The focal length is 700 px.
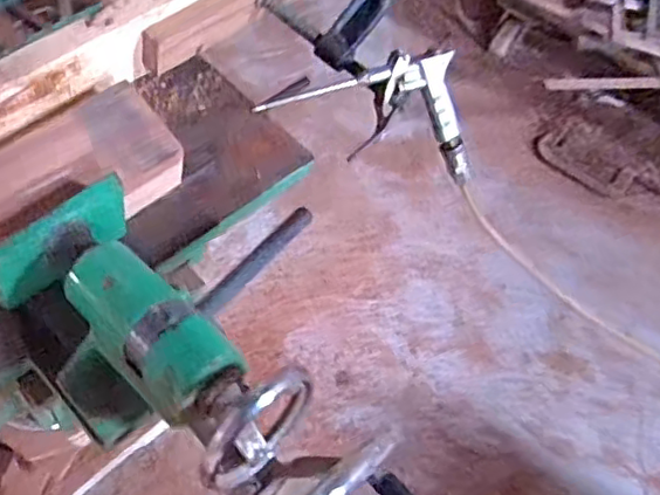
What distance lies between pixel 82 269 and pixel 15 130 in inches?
7.73

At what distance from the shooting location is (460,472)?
1478 millimetres

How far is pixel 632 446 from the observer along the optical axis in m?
1.577

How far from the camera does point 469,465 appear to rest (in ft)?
4.866

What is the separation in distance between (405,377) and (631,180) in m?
0.820

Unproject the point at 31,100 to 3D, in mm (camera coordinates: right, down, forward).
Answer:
(-260, -129, 579)

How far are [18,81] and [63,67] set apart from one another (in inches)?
1.76

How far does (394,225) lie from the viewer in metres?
1.743

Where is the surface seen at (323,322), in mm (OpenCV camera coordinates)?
(-22, 168, 1571)

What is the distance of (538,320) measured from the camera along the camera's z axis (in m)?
1.712

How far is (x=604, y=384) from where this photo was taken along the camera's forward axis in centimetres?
164.9

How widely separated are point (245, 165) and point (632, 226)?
1.474 metres

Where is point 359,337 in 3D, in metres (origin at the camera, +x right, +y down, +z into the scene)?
(0.056, 0.199, 1.563)

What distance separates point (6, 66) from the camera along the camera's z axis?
553mm

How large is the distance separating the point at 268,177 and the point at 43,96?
21.6 centimetres

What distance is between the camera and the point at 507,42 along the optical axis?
6.626 feet

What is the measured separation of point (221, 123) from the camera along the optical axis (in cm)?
67.3

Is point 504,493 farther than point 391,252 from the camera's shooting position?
No

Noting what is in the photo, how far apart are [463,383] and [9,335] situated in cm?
119.1
